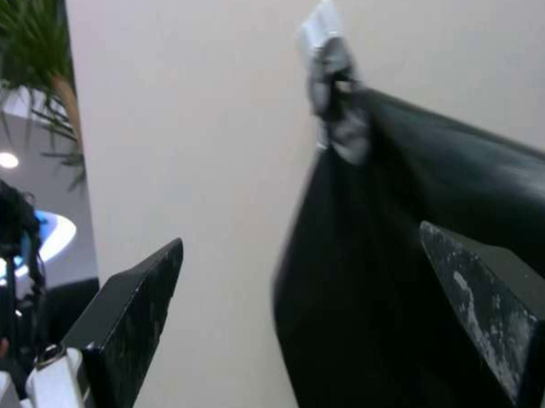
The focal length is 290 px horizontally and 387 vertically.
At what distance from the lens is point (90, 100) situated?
0.64 metres

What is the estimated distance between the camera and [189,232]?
43.0 centimetres

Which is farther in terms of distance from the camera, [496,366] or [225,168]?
[225,168]

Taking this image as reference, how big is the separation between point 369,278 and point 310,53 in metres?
0.19

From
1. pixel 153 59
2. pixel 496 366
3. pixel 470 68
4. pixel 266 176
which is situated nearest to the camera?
pixel 496 366

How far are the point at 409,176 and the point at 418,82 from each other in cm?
9.1

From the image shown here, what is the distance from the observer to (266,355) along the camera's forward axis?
34.2 cm

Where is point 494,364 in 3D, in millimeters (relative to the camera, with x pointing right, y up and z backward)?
(65, -35, -83)

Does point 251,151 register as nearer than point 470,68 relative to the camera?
No

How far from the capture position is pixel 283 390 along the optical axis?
1.072 ft

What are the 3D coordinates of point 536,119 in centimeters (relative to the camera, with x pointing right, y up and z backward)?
(19.3, 4.7, -21.0)

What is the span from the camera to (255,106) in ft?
1.19

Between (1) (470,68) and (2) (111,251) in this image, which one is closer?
(1) (470,68)

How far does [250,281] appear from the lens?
1.181 ft

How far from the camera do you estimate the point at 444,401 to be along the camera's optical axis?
203 millimetres

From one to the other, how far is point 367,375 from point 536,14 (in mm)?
242

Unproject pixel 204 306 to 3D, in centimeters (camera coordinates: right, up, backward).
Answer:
(-9.4, -10.7, -40.6)

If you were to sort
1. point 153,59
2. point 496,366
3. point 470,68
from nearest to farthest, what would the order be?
1. point 496,366
2. point 470,68
3. point 153,59

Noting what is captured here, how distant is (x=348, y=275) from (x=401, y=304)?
1.77 inches

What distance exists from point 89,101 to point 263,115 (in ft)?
1.60

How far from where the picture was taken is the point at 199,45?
42.9cm

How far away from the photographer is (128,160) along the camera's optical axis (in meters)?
0.55

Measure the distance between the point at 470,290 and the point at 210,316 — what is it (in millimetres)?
354
